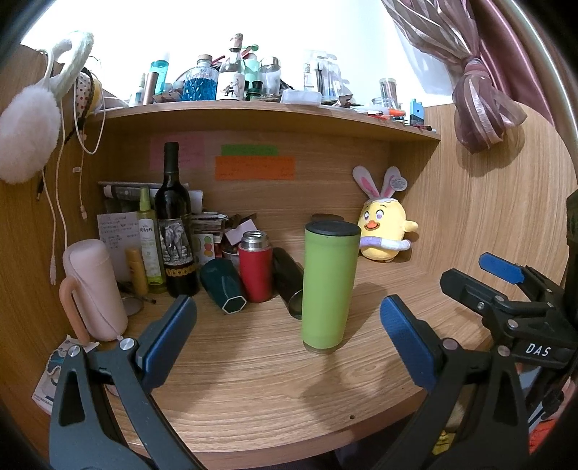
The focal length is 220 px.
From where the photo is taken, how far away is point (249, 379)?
238mm

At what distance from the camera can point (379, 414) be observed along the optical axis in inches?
7.03

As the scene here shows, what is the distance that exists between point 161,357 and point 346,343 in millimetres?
299

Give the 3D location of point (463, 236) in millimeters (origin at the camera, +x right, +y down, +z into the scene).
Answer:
(412, 3, 405)

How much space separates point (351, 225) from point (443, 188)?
15.19 inches

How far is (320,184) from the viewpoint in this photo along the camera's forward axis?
0.619 meters

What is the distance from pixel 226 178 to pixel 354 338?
46.9 cm

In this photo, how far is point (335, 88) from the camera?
50.3 cm

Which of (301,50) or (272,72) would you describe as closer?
(272,72)

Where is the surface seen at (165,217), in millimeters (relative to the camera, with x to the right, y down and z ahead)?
(-218, -32, 349)

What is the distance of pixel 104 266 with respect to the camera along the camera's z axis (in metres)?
0.239

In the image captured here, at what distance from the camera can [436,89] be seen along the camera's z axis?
43.3 cm

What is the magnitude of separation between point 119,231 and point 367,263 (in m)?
0.619

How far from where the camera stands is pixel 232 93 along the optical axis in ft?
1.050

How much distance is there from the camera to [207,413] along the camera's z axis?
179 mm

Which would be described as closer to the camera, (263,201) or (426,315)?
(426,315)

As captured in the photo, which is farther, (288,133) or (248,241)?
(288,133)
